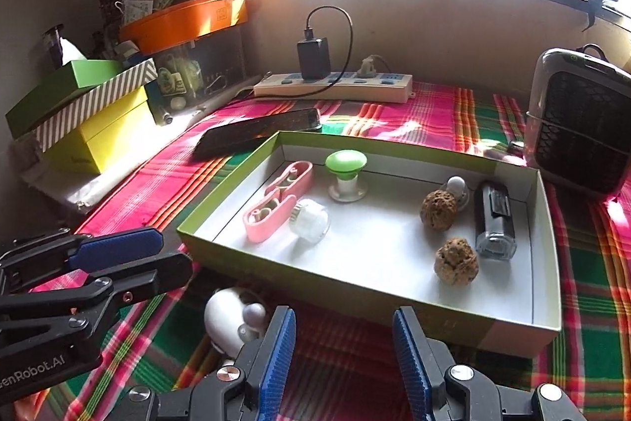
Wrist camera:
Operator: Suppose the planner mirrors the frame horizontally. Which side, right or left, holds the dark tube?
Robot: Left.
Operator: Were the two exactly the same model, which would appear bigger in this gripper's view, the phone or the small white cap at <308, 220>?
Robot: The small white cap.
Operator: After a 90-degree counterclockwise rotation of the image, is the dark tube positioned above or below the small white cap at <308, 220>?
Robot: Above.
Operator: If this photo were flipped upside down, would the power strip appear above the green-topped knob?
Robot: No.
